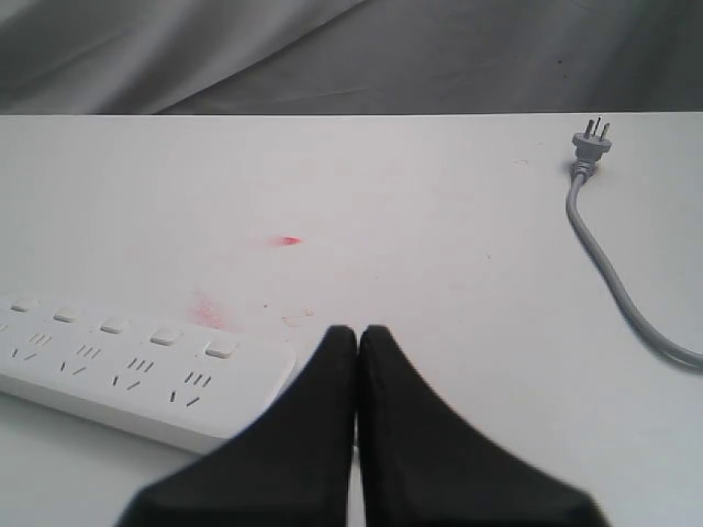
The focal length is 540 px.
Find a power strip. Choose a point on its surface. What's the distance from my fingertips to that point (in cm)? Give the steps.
Where the fingertips would meet: pixel (357, 393), depth ≈ 12.0 cm
Power strip: pixel (133, 368), depth ≈ 32.9 cm
Forward = object depth - fingertip depth = 32.9 - 12.0 = 20.9 cm
Right of the fingertips ≈ -13.2 cm
Down from the fingertips ≈ 4.3 cm
Distance = sqrt(forward^2 + right^2 + down^2) = sqrt(20.9^2 + (-13.2)^2 + 4.3^2) = 25.1 cm
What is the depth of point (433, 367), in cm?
34.3
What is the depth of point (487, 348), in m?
0.352
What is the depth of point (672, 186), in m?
0.489
